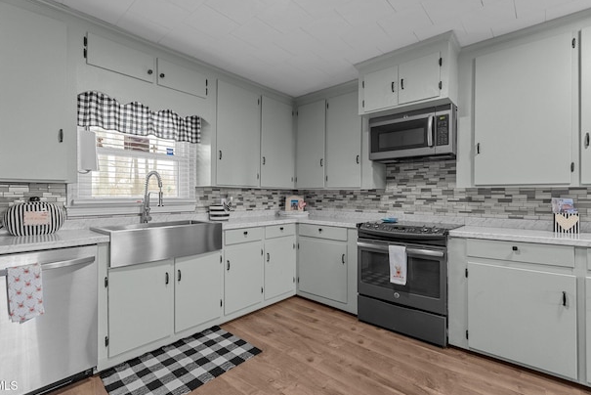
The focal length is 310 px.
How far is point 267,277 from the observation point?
3.21 m

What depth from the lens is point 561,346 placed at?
1980mm

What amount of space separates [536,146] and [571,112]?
0.29 metres

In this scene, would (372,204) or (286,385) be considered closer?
(286,385)

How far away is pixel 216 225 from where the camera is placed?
106 inches

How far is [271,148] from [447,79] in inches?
78.2

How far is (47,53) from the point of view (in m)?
2.07

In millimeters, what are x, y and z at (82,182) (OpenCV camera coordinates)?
(-1700, -121, 2500)

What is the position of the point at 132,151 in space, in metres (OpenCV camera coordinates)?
(-1.46, -0.42, 2.80)

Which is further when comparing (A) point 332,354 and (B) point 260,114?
(B) point 260,114

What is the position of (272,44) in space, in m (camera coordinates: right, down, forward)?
(-0.20, -1.30, 2.65)

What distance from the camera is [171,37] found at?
8.28 feet

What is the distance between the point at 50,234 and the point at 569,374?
350cm

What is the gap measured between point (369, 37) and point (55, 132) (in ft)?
7.97

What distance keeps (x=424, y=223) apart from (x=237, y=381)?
2.12 metres

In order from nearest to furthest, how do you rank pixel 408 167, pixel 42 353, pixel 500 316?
pixel 42 353 → pixel 500 316 → pixel 408 167

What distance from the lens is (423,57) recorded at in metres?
2.63

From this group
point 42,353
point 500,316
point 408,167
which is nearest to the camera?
point 42,353

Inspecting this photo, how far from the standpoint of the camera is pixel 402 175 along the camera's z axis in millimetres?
3355

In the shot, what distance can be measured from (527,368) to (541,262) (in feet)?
2.44

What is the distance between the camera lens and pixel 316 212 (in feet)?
13.7

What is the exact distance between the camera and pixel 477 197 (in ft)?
9.34

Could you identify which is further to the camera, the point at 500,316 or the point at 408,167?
the point at 408,167
